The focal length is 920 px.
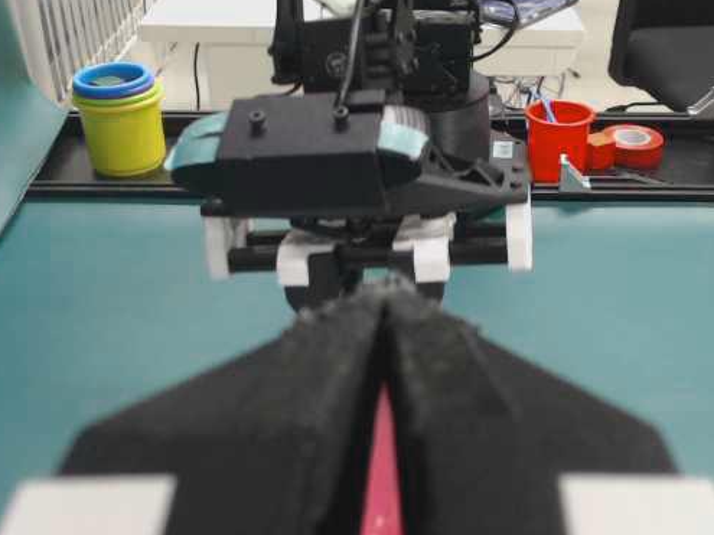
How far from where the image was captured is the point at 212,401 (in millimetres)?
74

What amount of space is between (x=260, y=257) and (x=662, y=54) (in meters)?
1.578

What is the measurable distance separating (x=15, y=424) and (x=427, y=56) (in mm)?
328

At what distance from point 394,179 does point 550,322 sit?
0.305 metres

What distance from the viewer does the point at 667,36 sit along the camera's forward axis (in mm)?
1887

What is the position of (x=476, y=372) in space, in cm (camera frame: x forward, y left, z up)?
(8.0, -1.0, -0.9)

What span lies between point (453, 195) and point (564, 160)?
0.432 meters

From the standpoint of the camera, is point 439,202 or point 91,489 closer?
point 91,489

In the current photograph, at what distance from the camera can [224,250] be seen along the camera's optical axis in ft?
1.405

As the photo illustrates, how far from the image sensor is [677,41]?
1859 millimetres

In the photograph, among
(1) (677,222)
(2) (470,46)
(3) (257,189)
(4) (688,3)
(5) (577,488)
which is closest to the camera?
(5) (577,488)

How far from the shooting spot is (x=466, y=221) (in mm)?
442

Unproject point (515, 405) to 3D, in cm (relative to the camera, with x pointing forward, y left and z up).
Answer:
(7.2, -1.3, -1.1)

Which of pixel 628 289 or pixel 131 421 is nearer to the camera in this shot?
pixel 131 421

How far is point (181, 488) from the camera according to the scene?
6.2cm

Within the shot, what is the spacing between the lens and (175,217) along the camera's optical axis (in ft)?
2.497

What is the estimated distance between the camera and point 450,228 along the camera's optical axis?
0.425 meters

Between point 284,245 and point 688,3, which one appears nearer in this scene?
point 284,245

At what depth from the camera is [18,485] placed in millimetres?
509

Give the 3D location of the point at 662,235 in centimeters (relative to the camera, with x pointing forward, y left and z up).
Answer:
(71.8, -24.1, 2.5)

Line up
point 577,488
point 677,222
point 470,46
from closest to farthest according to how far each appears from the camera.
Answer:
point 577,488 < point 470,46 < point 677,222

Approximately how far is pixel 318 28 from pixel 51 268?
355mm
